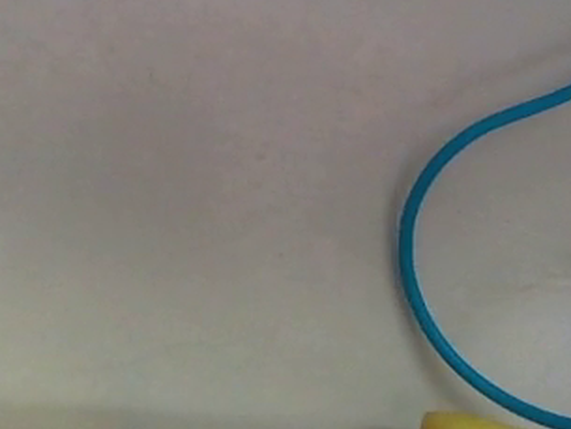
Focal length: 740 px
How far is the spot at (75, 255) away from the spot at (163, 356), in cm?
1.5 cm
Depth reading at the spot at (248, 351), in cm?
8.7 cm
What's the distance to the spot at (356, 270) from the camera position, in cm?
8.9 cm
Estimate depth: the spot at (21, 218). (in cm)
8.0 cm
